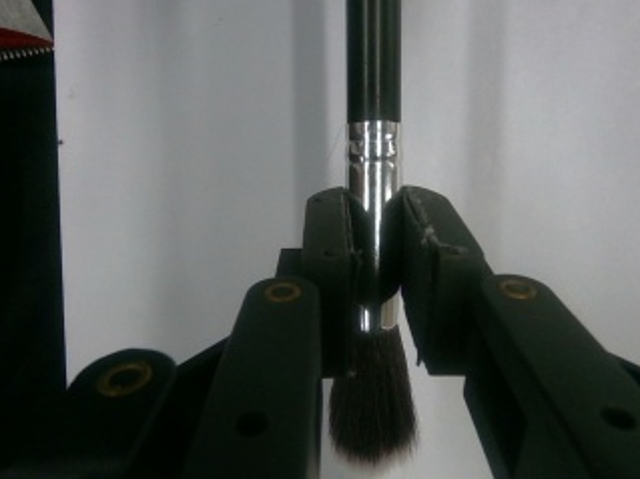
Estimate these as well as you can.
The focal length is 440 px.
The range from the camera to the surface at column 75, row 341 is eighteen centimetres.
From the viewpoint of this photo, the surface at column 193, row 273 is eighteen centimetres away.
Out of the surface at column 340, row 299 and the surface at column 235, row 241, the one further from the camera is the surface at column 235, row 241.
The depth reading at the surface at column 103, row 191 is eighteen centimetres.
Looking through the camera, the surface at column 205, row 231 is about eighteen centimetres away.
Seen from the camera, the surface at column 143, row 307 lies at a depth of eighteen centimetres.
